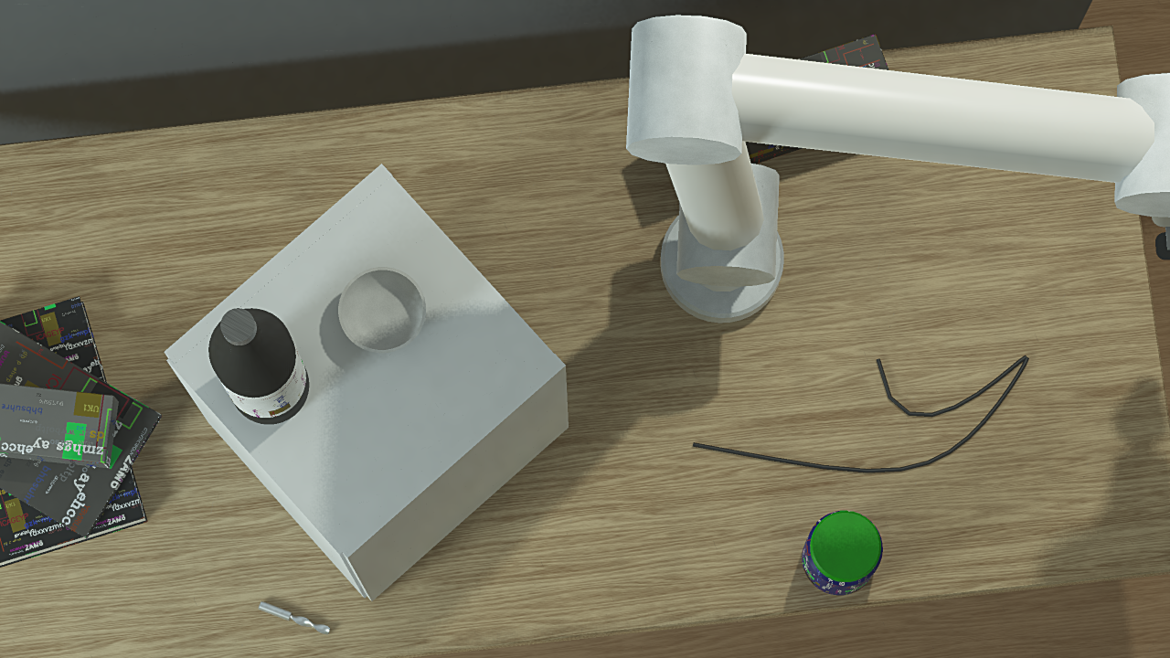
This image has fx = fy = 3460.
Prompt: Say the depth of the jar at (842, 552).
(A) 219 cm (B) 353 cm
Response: (B)

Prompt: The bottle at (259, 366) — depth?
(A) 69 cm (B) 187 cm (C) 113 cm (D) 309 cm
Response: (D)

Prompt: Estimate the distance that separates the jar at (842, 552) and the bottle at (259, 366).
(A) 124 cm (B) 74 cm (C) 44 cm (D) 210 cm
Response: (B)

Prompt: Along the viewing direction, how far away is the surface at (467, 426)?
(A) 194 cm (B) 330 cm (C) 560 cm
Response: (B)

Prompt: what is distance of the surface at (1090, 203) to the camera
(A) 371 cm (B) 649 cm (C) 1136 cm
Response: (A)

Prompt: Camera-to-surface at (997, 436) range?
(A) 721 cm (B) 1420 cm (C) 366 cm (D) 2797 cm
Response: (C)

